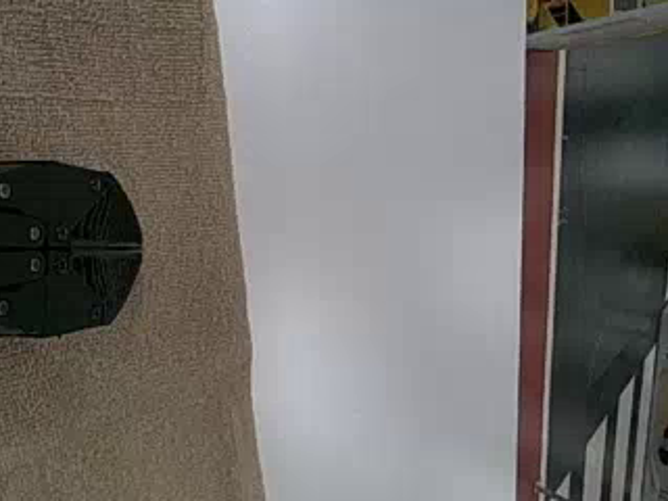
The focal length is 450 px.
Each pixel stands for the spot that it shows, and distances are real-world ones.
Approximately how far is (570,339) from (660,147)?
8.155 feet

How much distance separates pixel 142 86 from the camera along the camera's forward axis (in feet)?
0.614

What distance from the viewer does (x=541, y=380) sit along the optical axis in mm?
2970

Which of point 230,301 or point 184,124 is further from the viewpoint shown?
point 230,301

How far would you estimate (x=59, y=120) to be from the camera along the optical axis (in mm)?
165

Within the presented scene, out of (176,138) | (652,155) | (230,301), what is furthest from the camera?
(652,155)

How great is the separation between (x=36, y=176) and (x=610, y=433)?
523.3cm

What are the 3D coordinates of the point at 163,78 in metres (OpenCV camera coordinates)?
(-0.076, -0.077, 0.195)

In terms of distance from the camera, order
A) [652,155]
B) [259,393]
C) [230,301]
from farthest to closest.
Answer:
[652,155] → [259,393] → [230,301]

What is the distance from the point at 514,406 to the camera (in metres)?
0.567

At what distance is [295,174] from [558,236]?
2.964m

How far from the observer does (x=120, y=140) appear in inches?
7.15

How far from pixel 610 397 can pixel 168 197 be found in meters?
4.905

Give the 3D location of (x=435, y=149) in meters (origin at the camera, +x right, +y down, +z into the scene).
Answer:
(0.081, -0.083, 0.377)

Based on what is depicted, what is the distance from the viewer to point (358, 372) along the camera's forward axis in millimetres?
341

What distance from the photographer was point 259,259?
0.855 feet

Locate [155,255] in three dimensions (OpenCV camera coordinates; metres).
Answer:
(-0.081, 0.002, 0.197)

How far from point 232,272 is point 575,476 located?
170.75 inches

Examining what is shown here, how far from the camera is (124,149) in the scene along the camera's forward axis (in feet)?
0.600

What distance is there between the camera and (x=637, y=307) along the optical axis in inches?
182.06

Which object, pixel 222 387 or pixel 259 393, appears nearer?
pixel 222 387

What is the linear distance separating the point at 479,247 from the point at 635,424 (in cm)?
575.4

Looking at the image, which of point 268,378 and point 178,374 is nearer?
point 178,374
